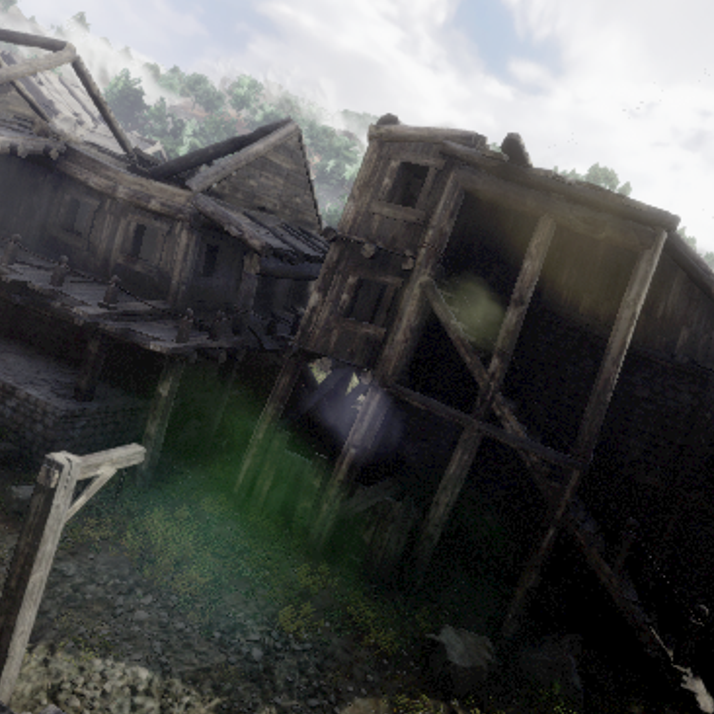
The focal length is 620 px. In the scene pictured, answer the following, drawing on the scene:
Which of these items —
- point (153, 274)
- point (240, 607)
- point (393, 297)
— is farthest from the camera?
point (153, 274)

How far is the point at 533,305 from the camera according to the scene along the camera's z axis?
15.3m

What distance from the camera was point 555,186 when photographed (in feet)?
42.3

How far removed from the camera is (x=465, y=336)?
13621 millimetres

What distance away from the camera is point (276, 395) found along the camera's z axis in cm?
1512

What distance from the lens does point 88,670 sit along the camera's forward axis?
10522 mm

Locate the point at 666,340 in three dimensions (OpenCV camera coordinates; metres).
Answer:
(7.55, -0.41, 14.40)

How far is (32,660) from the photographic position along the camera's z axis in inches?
410

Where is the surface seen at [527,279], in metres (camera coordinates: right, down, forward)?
(3.77, -1.68, 13.23)

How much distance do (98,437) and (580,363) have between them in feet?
39.1

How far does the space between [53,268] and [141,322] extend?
3.23m

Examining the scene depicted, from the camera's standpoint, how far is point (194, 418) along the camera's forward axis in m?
18.8

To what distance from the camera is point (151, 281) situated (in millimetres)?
17697

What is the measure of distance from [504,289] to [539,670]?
8.73 meters

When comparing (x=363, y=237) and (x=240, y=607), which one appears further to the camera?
(x=363, y=237)

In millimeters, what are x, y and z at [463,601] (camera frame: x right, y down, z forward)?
(2524, 5634, 14219)

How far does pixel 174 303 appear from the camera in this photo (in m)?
17.3

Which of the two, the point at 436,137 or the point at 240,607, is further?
the point at 436,137

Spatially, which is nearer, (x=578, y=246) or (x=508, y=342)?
(x=508, y=342)

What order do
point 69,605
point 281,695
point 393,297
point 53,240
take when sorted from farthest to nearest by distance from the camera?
1. point 53,240
2. point 393,297
3. point 69,605
4. point 281,695

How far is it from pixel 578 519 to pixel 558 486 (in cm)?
80

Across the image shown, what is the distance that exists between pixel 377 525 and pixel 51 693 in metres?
6.77

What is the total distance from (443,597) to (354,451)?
3.97 metres
